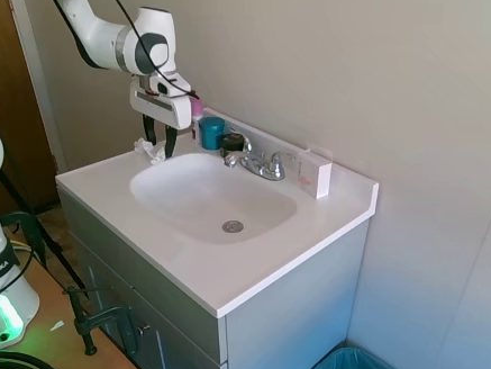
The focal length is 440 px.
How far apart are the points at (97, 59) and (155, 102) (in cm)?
17.3
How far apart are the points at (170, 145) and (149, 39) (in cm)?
27.4
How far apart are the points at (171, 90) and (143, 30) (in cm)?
13.7
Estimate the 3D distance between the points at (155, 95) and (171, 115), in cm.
6.2
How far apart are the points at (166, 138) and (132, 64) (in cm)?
22.6
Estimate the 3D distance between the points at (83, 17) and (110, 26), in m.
0.06
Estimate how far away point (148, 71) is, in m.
0.94
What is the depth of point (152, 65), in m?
0.93
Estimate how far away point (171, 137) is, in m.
1.10
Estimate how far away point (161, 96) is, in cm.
103.2
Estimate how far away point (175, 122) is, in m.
1.05
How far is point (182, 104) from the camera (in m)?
1.03
